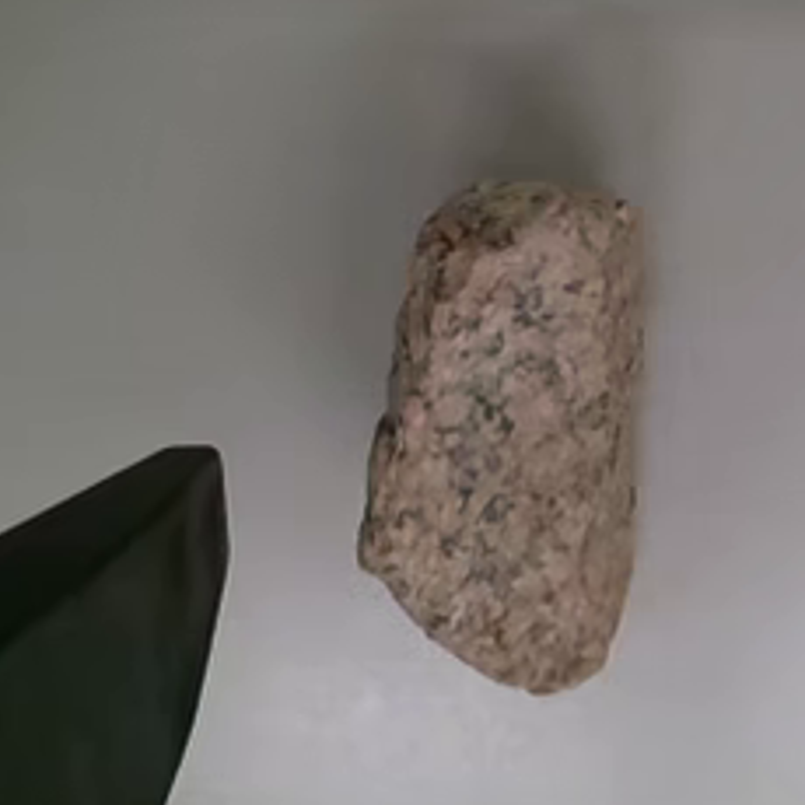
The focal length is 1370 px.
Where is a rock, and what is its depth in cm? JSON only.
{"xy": [498, 519], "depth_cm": 15.3}
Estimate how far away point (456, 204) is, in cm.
15.1
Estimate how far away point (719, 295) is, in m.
0.179
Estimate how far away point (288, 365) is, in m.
0.186
